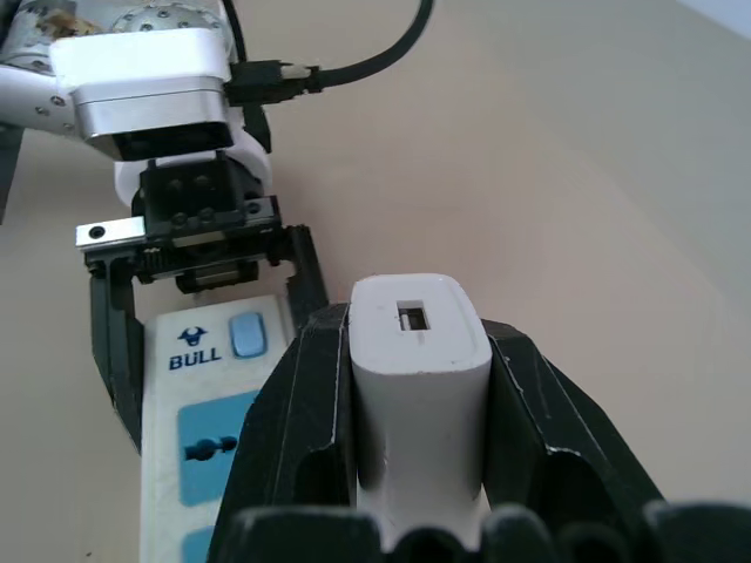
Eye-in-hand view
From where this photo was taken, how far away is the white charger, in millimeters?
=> 76 mm
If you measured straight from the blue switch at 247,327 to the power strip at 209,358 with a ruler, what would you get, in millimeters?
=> 18 mm
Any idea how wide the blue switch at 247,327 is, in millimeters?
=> 13 mm
